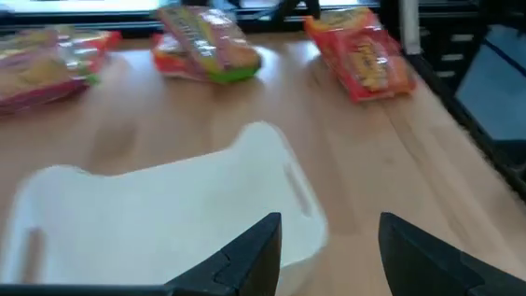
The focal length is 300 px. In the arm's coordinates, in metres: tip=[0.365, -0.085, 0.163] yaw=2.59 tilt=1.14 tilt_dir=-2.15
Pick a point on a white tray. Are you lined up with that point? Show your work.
White tray: at (159, 215)
Where the gripper would land if lowered straight down: below the picture
Offset right in the picture ≈ -0.143 m
Offset up in the picture ≈ 0.118 m
Picture right, in the arm's axes = (cos(yaw), sin(yaw)) = (cos(2.59), sin(2.59)) = (-0.852, 0.524)
Picture up, in the arm's axes = (-sin(yaw), cos(yaw)) = (-0.524, -0.852)
Move = offset right * picture right + offset up * picture up = -0.143 * (-0.852, 0.524) + 0.118 * (-0.524, -0.852) = (0.060, -0.175) m
Goal = tip + move = (0.365, -0.085) + (0.060, -0.175) = (0.425, -0.260) m
Distance to move = sqrt(0.060^2 + (-0.175)^2) = 0.185 m
Lined up (within 0.02 m)? 0.185 >= 0.02, so no
